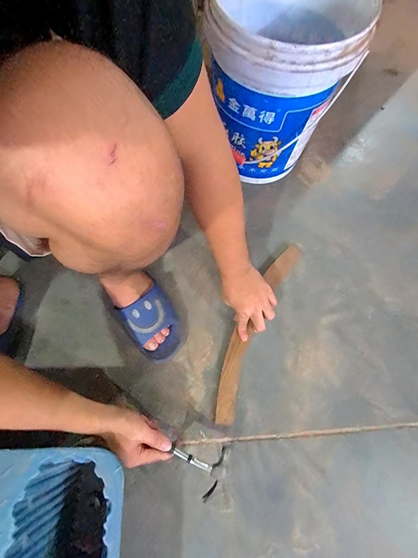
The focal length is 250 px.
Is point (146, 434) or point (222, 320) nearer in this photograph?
point (146, 434)

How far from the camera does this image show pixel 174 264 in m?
0.635

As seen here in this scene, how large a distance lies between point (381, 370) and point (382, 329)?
9.8cm

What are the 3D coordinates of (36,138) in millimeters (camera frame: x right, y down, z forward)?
(-90, -73, 131)

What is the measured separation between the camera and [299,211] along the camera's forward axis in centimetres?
70.8

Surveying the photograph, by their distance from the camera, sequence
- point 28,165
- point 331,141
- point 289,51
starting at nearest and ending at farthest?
point 28,165
point 289,51
point 331,141

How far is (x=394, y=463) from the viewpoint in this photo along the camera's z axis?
1.784 ft

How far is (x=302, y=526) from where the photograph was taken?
0.494 meters

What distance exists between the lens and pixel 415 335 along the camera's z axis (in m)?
0.620

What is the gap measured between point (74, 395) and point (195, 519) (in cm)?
34.9

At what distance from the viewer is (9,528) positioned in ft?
1.202

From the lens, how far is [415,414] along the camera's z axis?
1.841 ft

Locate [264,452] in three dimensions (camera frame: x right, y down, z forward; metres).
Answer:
(0.116, 0.360, 0.525)

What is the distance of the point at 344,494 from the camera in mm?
522

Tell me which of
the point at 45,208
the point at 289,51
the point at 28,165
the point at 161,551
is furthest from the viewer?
the point at 161,551

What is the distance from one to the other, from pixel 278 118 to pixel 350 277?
0.417 metres

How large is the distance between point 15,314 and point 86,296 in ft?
0.496

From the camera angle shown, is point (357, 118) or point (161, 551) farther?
point (357, 118)

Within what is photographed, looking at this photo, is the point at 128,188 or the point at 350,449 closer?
the point at 128,188

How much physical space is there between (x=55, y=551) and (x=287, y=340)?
1.832 ft

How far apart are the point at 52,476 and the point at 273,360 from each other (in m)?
0.466

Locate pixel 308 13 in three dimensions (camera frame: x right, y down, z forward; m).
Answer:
(0.215, -0.572, 0.544)

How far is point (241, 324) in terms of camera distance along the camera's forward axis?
0.558 metres
